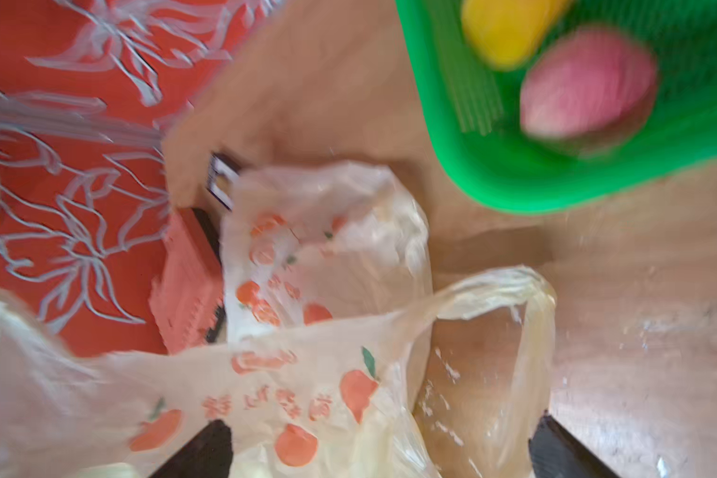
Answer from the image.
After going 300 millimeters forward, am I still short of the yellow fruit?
No.
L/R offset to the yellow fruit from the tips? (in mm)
Best guess: 79 millimeters to the right.
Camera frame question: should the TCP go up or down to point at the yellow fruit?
Camera frame says up.
